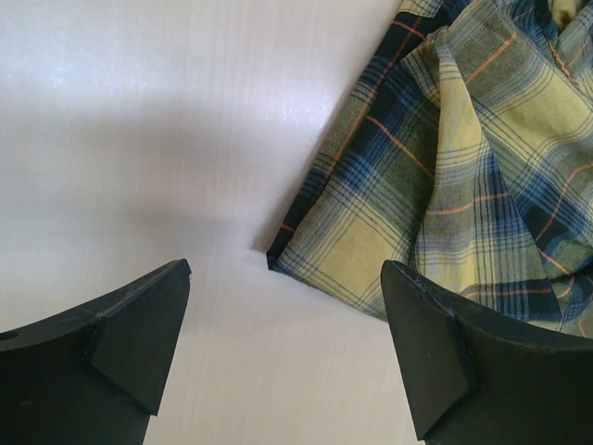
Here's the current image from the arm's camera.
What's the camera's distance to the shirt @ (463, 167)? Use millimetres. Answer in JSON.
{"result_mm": 191}
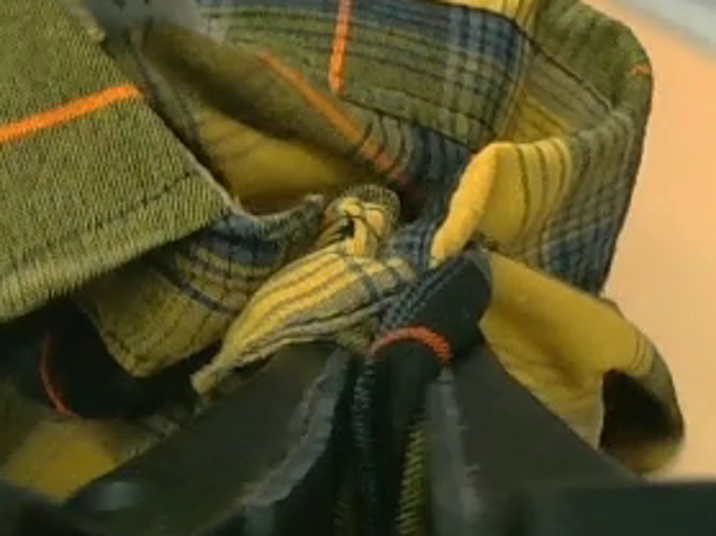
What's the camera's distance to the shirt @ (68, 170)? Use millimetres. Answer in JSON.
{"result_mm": 132}
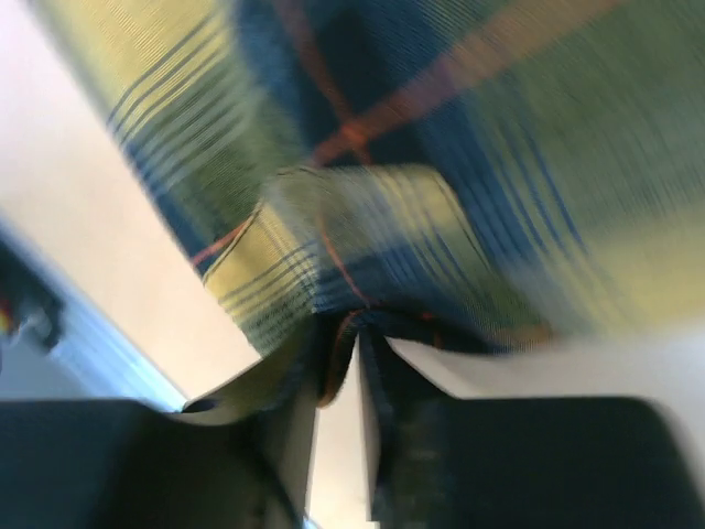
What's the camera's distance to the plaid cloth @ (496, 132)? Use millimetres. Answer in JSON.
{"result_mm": 113}
